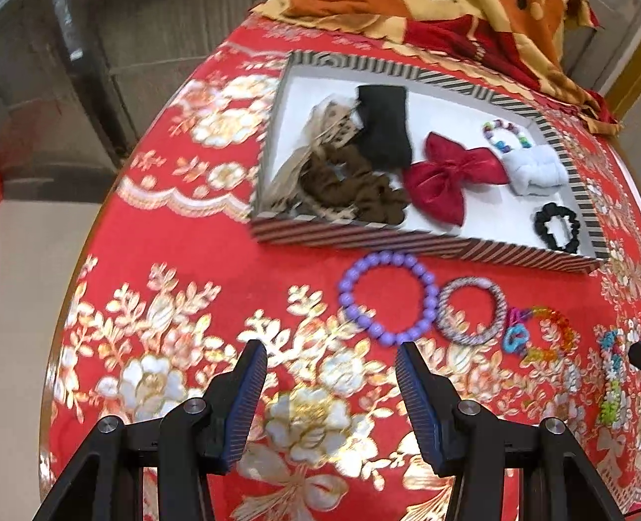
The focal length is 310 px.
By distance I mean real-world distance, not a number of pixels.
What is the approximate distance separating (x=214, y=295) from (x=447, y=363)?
164 millimetres

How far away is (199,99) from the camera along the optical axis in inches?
10.80

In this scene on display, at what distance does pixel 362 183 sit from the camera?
21.2 cm

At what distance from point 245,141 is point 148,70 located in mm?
860

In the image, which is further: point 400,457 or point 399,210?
point 399,210

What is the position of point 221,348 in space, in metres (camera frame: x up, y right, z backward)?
(-0.055, -0.063, -0.181)

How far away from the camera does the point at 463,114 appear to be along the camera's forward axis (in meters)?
0.309

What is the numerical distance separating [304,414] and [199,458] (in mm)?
116

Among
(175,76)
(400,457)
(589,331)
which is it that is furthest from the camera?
(175,76)

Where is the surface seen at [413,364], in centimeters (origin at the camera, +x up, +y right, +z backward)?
(-3.6, 3.3, -10.0)

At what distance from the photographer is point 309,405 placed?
17.0cm

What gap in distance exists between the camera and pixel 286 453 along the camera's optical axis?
0.155m

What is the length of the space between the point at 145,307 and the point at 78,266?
0.246 feet

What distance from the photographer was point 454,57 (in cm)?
38.7

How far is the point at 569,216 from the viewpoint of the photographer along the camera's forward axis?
0.243m

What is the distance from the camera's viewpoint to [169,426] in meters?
0.066

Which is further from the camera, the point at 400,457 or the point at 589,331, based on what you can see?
the point at 589,331

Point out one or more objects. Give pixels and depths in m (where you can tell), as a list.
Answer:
- red tablecloth (195, 269): 0.202 m
- striped tray (412, 242): 0.198 m
- purple bead bracelet (387, 297)
